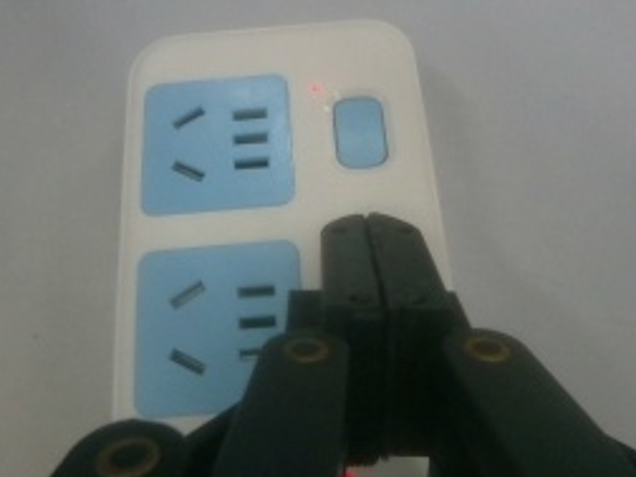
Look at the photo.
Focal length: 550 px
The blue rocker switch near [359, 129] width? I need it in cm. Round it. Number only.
1
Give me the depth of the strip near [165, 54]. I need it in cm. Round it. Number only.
13
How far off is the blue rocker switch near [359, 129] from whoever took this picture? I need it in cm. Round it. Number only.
13
